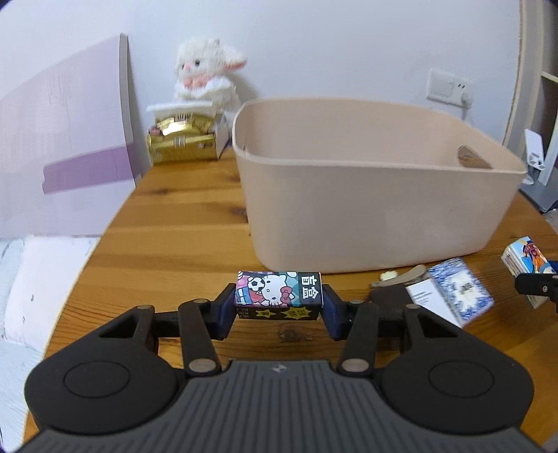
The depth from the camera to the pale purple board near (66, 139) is 19 in.
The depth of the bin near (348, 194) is 6 in.
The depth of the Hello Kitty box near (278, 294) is 5 in.
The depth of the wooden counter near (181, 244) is 11 in.
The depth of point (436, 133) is 13 in.
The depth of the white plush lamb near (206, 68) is 17 in.
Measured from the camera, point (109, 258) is 10 in away.
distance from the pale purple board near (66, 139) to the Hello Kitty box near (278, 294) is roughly 29 in
